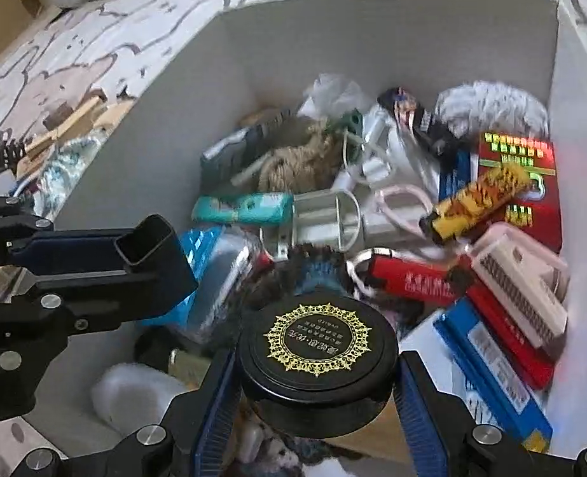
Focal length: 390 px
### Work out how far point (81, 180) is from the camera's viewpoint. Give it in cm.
Roughly 19.6 cm from the viewpoint.

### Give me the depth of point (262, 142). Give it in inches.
Maybe 10.5 in.

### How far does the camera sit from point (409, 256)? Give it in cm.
Estimated at 22.0 cm.

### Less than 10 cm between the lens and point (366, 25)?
no

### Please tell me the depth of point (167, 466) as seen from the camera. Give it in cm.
The camera is 7.0 cm from point (167, 466).

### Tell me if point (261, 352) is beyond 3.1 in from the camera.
yes

